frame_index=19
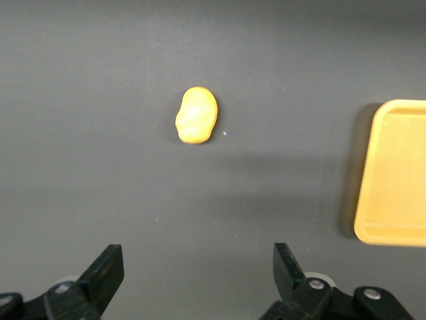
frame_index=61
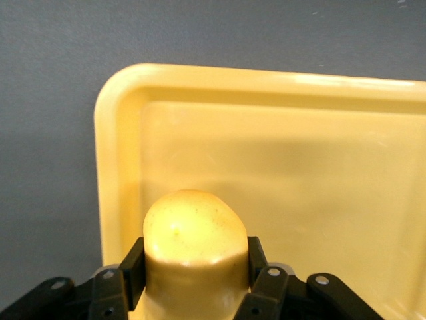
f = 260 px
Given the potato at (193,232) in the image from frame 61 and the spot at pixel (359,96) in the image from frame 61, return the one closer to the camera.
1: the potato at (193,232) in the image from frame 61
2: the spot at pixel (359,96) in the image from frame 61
1
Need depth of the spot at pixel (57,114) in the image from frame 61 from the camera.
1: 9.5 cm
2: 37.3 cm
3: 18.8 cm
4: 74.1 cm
3
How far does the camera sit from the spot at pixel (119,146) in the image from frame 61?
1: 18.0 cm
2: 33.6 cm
1
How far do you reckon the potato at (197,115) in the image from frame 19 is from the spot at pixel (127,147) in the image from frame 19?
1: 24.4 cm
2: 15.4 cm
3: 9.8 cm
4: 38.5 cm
2
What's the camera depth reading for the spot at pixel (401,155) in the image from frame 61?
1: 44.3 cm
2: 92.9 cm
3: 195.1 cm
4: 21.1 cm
4
